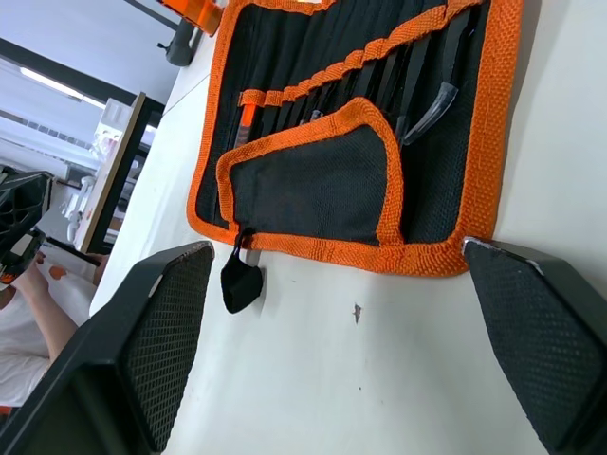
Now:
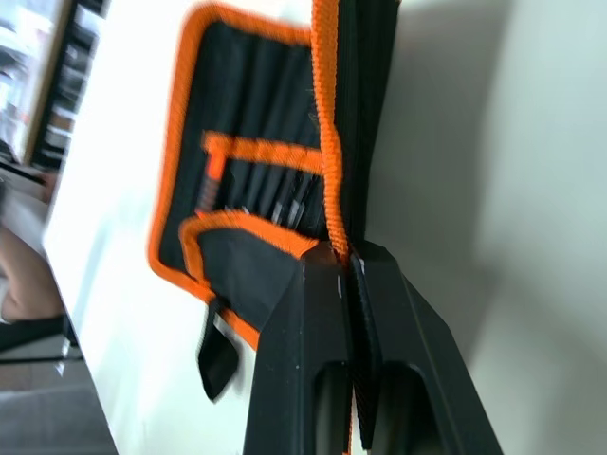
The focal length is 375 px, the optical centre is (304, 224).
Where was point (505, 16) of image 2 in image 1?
out of view
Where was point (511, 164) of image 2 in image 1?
out of view
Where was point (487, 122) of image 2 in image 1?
out of view
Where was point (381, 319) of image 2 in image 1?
on the gripper
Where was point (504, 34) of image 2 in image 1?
out of view
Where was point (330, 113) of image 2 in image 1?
moved
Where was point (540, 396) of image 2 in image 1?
out of view
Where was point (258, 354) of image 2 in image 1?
on the gripper
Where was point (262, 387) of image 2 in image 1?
on the gripper
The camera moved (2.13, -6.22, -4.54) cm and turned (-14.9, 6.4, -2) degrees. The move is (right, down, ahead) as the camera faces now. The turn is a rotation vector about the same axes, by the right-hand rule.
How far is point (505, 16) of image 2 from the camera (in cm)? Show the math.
Same point in image 1: out of view, so can't triangulate
Estimated depth ≈ 11.5 cm
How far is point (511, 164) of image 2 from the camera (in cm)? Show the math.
Same point in image 1: out of view, so can't triangulate
Estimated depth ≈ 10.6 cm
